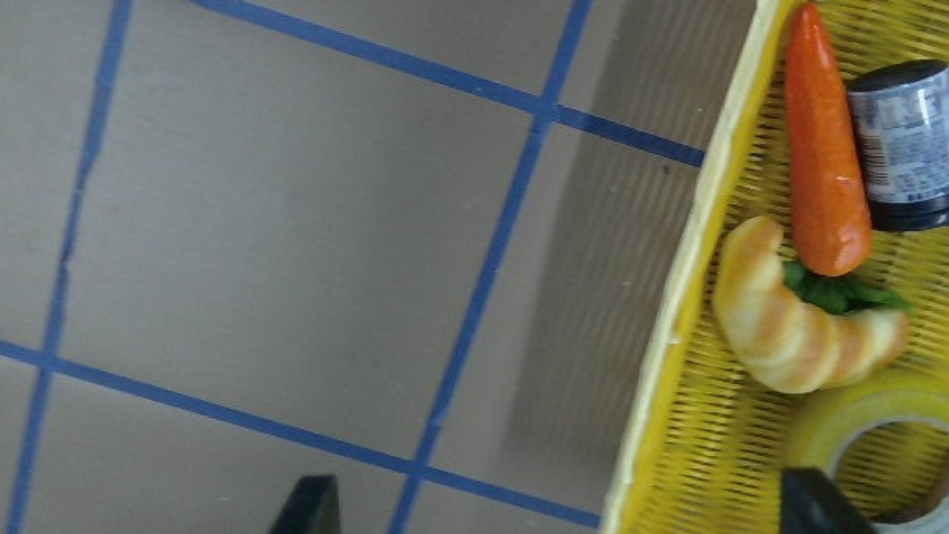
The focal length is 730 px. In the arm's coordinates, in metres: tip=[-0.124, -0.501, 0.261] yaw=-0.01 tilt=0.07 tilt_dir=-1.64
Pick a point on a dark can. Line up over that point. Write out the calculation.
Dark can: pixel (907, 149)
Spot straight below the gripper: (524, 241)
Error right in the picture ≈ 0.189 m
Error up in the picture ≈ 0.054 m
Picture right, in the arm's axes = (cos(yaw), sin(yaw)) = (cos(-0.01), sin(-0.01)) = (1.000, -0.010)
Picture up, in the arm's axes = (-sin(yaw), cos(yaw)) = (0.010, 1.000)
Move = error right × picture right + error up × picture up = 0.189 × (1.000, -0.010) + 0.054 × (0.010, 1.000) = (0.190, 0.052) m
Target = tip + move = (-0.124, -0.501) + (0.190, 0.052) = (0.066, -0.449) m
Length of the move = √(0.190² + 0.052²) = 0.197 m
Lined up before the move (within 0.02 m)? 0.197 ≥ 0.02, so no
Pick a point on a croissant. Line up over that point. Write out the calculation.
Croissant: pixel (779, 320)
Spot straight below the gripper: (524, 241)
Error right in the picture ≈ 0.133 m
Error up in the picture ≈ -0.037 m
Picture right, in the arm's axes = (cos(yaw), sin(yaw)) = (cos(-0.01), sin(-0.01)) = (1.000, -0.010)
Picture up, in the arm's axes = (-sin(yaw), cos(yaw)) = (0.010, 1.000)
Move = error right × picture right + error up × picture up = 0.133 × (1.000, -0.010) + (-0.037) × (0.010, 1.000) = (0.133, -0.038) m
Target = tip + move = (-0.124, -0.501) + (0.133, -0.038) = (0.009, -0.539) m
Length of the move = √(0.133² + (-0.038)²) = 0.138 m
Lined up before the move (within 0.02 m)? 0.138 ≥ 0.02, so no
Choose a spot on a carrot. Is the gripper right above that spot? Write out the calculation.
Carrot: pixel (824, 155)
Spot straight below the gripper: (524, 241)
Error right in the picture ≈ 0.154 m
Error up in the picture ≈ 0.051 m
Picture right, in the arm's axes = (cos(yaw), sin(yaw)) = (cos(-0.01), sin(-0.01)) = (1.000, -0.010)
Picture up, in the arm's axes = (-sin(yaw), cos(yaw)) = (0.010, 1.000)
Move = error right × picture right + error up × picture up = 0.154 × (1.000, -0.010) + 0.051 × (0.010, 1.000) = (0.155, 0.049) m
Target = tip + move = (-0.124, -0.501) + (0.155, 0.049) = (0.031, -0.452) m
Length of the move = √(0.155² + 0.049²) = 0.163 m
Lined up (within 0.02 m)? 0.163 ≥ 0.02, so no
